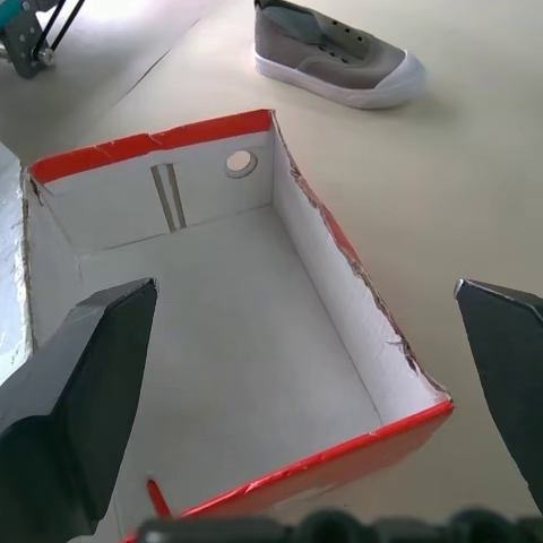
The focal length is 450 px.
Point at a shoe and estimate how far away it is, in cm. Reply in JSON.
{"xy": [308, 50], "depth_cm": 38.9}
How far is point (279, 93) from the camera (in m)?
0.401
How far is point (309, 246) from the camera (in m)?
0.254
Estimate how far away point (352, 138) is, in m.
0.364
